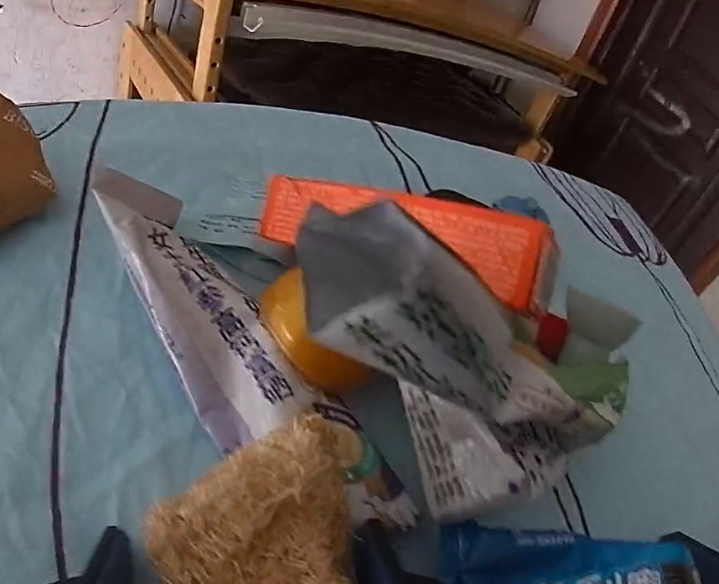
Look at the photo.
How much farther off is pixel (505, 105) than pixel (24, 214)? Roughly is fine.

approx. 138 centimetres

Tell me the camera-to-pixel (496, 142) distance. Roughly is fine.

approx. 134 centimetres

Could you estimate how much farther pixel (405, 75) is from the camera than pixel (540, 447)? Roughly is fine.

approx. 114 centimetres

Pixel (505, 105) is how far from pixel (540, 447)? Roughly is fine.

approx. 161 centimetres

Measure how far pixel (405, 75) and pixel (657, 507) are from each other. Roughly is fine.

approx. 127 centimetres

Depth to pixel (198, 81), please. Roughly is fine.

approx. 87 centimetres

